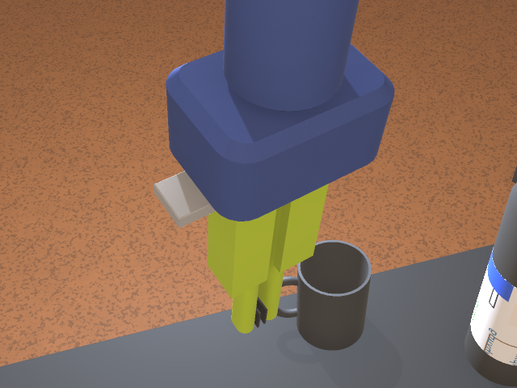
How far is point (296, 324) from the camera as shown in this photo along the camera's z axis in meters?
0.818

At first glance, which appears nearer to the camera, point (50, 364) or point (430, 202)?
point (50, 364)

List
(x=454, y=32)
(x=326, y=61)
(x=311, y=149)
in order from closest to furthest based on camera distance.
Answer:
1. (x=326, y=61)
2. (x=311, y=149)
3. (x=454, y=32)

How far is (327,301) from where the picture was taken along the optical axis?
73.1 cm

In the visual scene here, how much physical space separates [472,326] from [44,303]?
1.147 meters

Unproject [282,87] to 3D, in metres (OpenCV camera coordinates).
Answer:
(0.008, -0.034, 0.220)

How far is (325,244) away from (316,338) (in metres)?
0.107

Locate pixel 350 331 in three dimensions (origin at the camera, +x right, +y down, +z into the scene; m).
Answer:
(0.103, 0.155, 0.774)

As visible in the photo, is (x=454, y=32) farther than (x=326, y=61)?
Yes

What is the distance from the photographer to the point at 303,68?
0.214m

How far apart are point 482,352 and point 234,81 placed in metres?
0.606

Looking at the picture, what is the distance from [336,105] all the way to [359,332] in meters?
0.593

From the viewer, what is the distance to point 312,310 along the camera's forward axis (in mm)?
754

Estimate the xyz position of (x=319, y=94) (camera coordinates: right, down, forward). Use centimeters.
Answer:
(2.0, -3.3, 22.7)

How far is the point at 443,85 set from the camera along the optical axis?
223.3 cm

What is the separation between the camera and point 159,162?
1.985 metres

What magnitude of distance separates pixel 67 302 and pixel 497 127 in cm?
132.8

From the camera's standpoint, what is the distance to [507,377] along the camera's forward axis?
742mm

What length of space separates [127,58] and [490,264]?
1921mm

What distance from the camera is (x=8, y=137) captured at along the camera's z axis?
6.858 ft

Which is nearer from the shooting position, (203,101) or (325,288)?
(203,101)

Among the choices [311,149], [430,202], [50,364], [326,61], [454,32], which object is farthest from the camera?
[454,32]

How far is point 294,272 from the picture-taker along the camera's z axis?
1674mm
